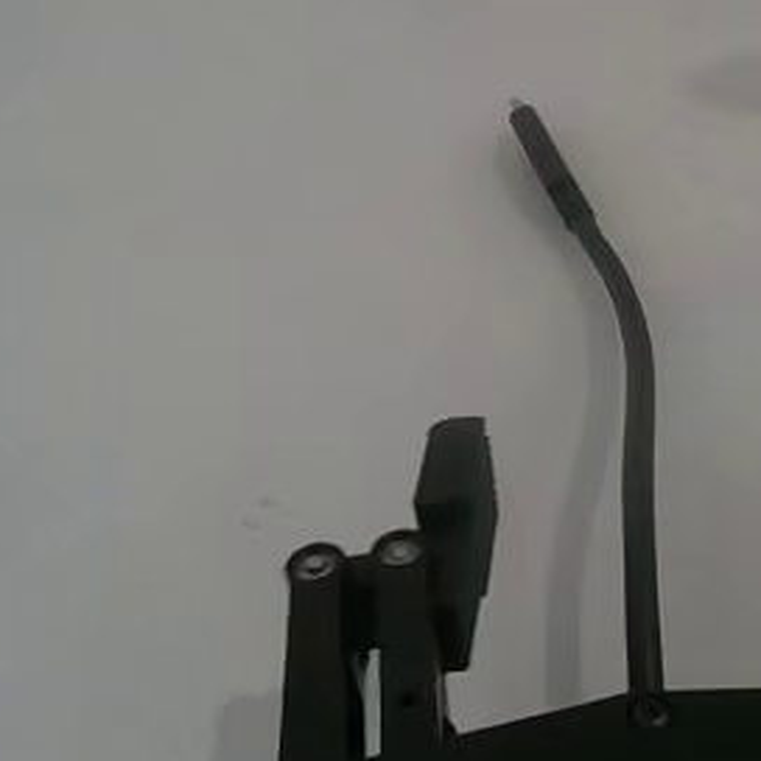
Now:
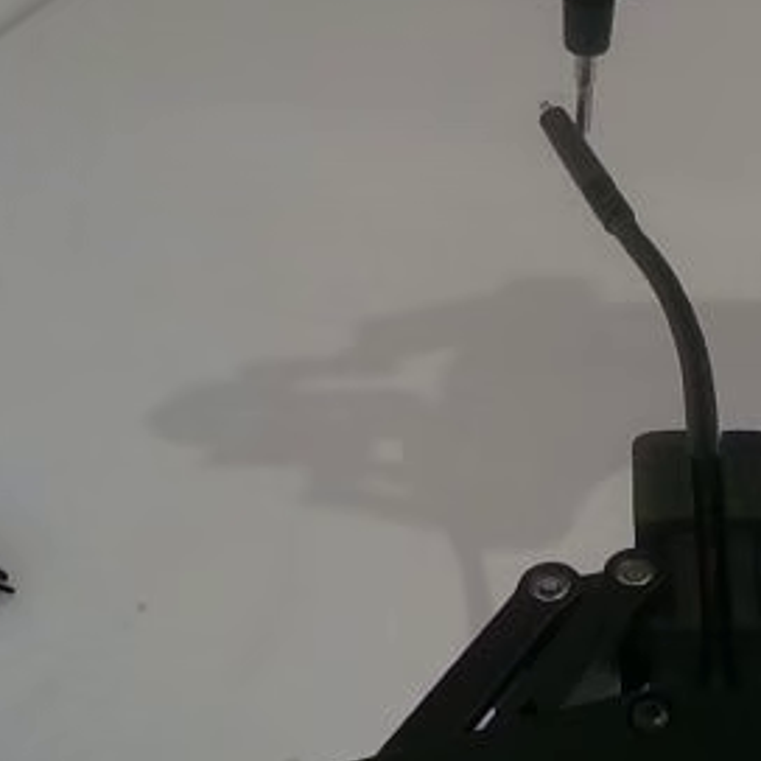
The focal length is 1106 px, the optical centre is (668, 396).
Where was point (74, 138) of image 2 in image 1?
out of view
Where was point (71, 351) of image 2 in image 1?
[238, 144]
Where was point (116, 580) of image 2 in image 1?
[266, 432]
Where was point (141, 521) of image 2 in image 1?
[304, 360]
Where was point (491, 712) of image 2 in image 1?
on the gripper
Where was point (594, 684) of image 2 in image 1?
on the gripper
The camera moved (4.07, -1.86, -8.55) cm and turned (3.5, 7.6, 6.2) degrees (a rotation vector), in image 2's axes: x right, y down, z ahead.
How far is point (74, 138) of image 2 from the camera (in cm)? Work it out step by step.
Match in image 1: out of view, so can't triangulate
Depth by eye ≈ 42.8 cm
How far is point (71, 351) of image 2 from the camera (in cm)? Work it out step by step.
Match in image 1: (238, 144)
Lens distortion: small
Corrected for the turn = (238, 144) rotated by (-3.5, -7.6, -6.2) degrees = (42, 259)
Parallax in y = 259 − 351 = -92 px
Pixels from centre = 259 − 396 = -137 px
Depth = (focal length × move down − pixels from centre × move ahead) / parallax = (1106 × (-1.86) − (-137) × (-8.55)) / (-92) = (-2057.16 − 1171.35) / (-92) = -3228.51 / (-92) = 35.1 cm
